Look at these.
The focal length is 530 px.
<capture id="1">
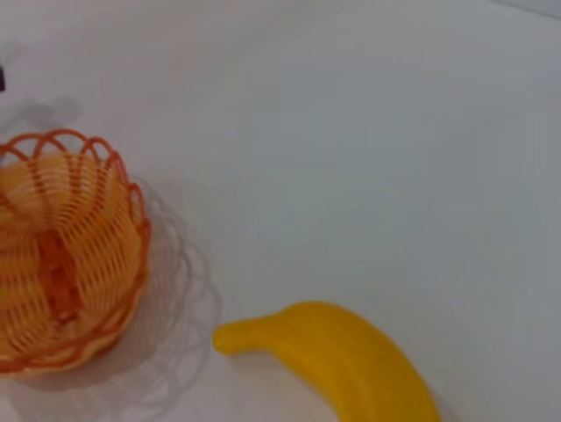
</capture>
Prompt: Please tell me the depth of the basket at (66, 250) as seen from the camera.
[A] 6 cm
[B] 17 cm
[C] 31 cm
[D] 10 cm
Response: [C]

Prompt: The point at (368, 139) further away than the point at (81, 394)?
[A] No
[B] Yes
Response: [B]

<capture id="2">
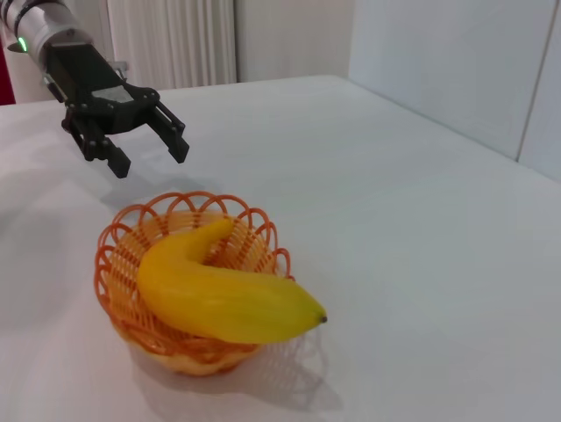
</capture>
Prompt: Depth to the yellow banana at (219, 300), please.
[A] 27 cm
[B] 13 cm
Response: [A]

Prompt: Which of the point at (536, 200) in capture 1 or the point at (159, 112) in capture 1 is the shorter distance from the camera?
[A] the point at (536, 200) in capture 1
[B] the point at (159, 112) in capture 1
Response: [A]

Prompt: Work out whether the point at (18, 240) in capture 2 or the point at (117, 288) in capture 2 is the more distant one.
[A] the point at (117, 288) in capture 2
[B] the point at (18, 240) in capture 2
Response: [B]

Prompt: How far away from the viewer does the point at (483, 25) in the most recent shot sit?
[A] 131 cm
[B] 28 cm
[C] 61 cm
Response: [C]

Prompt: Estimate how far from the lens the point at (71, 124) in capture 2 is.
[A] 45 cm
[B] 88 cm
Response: [A]

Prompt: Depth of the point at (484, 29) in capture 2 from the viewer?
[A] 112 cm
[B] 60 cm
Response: [B]

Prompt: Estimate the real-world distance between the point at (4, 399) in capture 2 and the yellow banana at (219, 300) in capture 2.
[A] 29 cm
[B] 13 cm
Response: [B]

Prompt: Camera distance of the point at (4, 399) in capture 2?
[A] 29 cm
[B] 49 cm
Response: [A]

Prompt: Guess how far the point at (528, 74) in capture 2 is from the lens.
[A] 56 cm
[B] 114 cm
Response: [A]

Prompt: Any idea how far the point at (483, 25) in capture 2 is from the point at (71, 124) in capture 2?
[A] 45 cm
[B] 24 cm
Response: [A]

